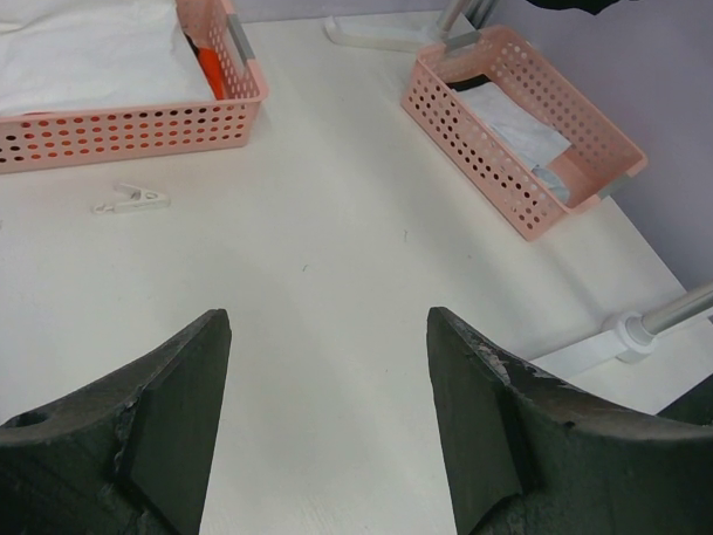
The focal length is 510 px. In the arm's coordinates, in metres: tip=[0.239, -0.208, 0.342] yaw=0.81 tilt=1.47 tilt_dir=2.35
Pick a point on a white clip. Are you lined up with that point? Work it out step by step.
White clip: at (145, 198)
Spot straight below the gripper: (227, 489)
Gap right in the image ≈ -0.114 m
Gap up in the image ≈ 0.270 m
Image right, in the arm's axes = (cos(yaw), sin(yaw)) = (cos(0.81), sin(0.81)) = (0.689, 0.724)
Image up, in the arm's axes = (-sin(yaw), cos(yaw)) = (-0.724, 0.689)
Move = gap right * image right + gap up * image up = -0.114 * (0.689, 0.724) + 0.270 * (-0.724, 0.689) = (-0.274, 0.103) m
Goal = tip + move = (0.239, -0.208) + (-0.274, 0.103) = (-0.035, -0.105) m
Length of the move = sqrt((-0.274)^2 + 0.103^2) = 0.293 m
Lined up (within 0.02 m)? 0.293 >= 0.02, so no
